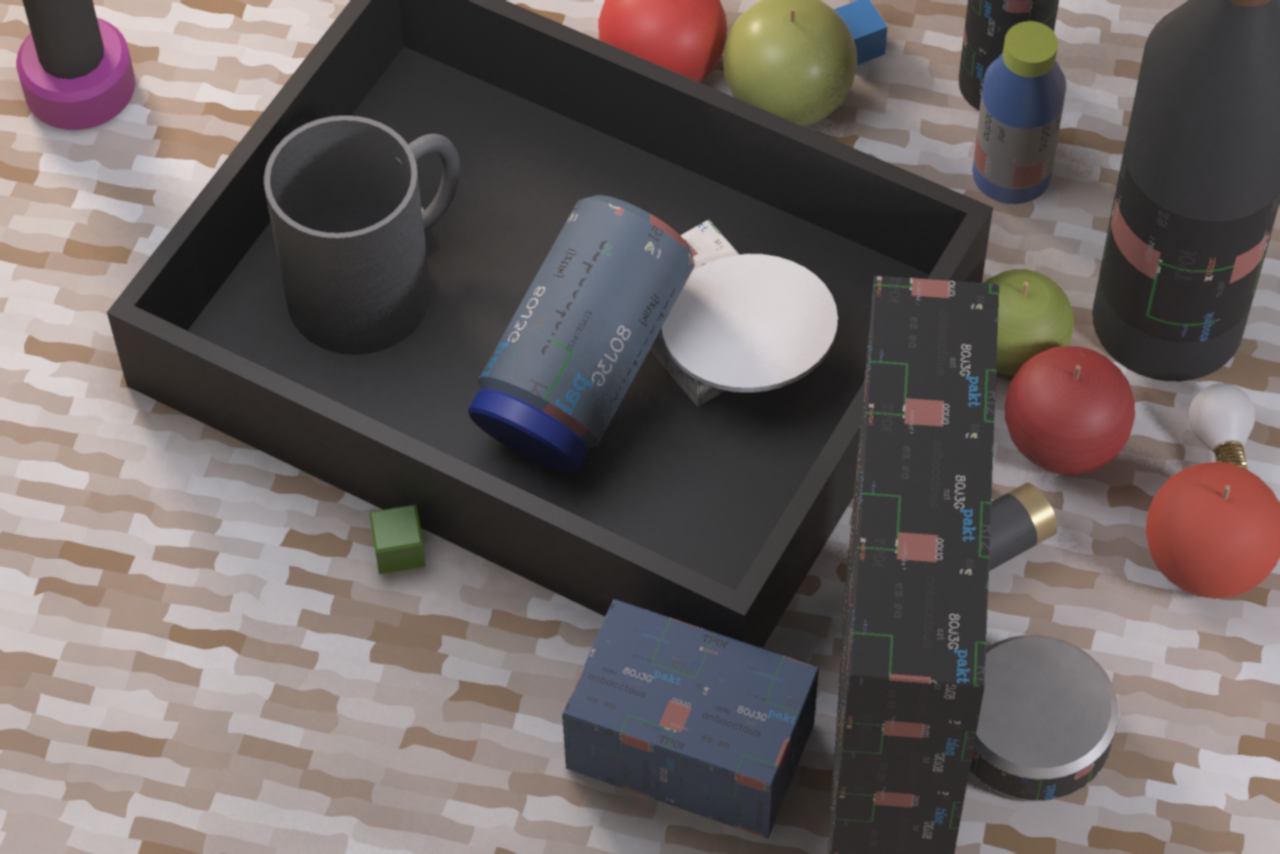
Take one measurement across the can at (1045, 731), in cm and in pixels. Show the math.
Actual size ~ 8.7 cm
Edge pixels: (1036, 800), (1058, 639)
Apparent size = sqrt((1058 - 1036)**2 + (800 - 639)**2) = 162 px
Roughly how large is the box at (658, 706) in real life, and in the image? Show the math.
Actual size ~ 12.3 cm
Edge pixels: (578, 678), (800, 756)
Apparent size = sqrt((800 - 578)**2 + (756 - 678)**2) = 235 px
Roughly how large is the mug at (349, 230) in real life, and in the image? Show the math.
Actual size ~ 13.8 cm
Edge pixels: (323, 348), (374, 121)
Apparent size = sqrt((374 - 323)**2 + (348 - 121)**2) = 233 px
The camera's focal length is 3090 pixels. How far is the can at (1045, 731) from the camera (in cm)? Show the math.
Depth = focal length * actual size / apparent size = 3090 * 8.7 / 162 = 165.9 cm
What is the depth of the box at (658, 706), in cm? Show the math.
Depth = focal length * actual size / apparent size = 3090 * 12.3 / 235 = 161.7 cm
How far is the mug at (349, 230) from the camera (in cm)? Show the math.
Depth = focal length * actual size / apparent size = 3090 * 13.8 / 233 = 183.0 cm
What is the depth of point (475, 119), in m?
1.873
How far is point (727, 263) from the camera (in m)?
1.774
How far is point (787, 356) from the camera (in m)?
1.728
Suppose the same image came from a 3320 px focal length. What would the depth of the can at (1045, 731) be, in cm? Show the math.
Depth = focal length * actual size / apparent size = 3320 * 8.7 / 162 = 178.3 cm
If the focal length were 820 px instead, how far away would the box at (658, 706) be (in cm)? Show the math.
Depth = focal length * actual size / apparent size = 820 * 12.3 / 235 = 42.9 cm
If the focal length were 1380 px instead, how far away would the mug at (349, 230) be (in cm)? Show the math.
Depth = focal length * actual size / apparent size = 1380 * 13.8 / 233 = 81.7 cm
